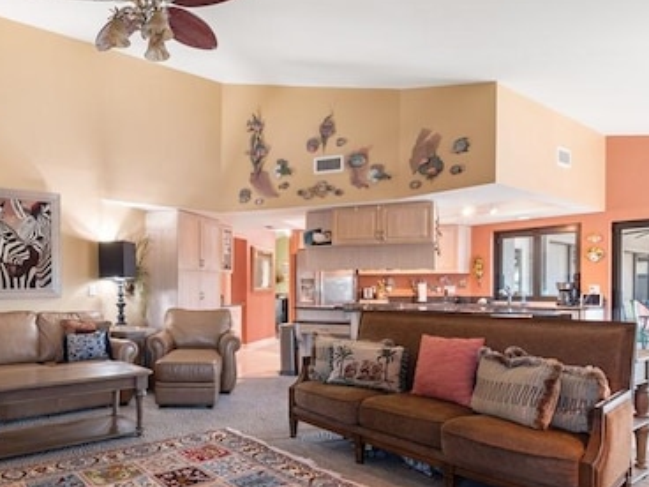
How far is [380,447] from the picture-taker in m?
3.34

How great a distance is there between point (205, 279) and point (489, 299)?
13.1 feet

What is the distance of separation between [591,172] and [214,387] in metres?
5.51

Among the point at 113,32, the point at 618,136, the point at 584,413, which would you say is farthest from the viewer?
the point at 618,136

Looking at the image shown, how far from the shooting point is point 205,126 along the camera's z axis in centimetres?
698

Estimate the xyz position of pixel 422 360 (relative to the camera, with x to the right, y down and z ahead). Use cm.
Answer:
(62, 79, 356)

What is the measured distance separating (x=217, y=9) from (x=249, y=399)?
3.65 m

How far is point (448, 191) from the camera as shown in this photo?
6.05 metres

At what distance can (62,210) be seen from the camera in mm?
5482

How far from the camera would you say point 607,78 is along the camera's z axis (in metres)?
5.44

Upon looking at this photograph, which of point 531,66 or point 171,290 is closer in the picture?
point 531,66

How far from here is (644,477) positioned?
3506mm

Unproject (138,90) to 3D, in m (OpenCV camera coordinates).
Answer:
(-2.28, -1.84, 6.25)

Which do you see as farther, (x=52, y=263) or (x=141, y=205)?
(x=141, y=205)

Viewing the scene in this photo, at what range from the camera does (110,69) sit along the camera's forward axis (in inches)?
236

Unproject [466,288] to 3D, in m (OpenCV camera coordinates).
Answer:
(2.18, 0.76, 8.83)

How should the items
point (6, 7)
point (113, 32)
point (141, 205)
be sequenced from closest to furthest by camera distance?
point (113, 32) → point (6, 7) → point (141, 205)

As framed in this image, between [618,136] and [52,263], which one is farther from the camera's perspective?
[618,136]

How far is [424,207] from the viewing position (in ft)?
21.4

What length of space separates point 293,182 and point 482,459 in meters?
4.68

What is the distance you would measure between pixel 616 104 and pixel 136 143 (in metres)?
5.23

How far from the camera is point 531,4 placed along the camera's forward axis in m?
4.12

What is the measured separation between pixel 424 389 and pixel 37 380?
2639 mm
